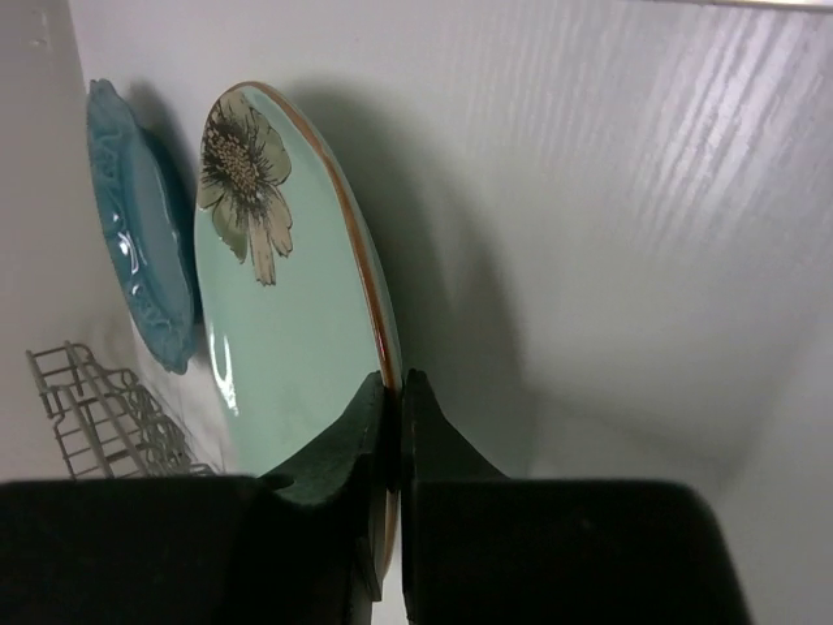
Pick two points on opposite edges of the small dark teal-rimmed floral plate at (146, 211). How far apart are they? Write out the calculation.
True span ~ 18.1 cm
Edges: (122, 101), (179, 372)
Apparent span = sqrt((179 - 122)**2 + (372 - 101)**2) = 277 px
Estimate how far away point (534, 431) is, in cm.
15.3
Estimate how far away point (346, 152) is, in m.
0.188
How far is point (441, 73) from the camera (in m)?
0.145
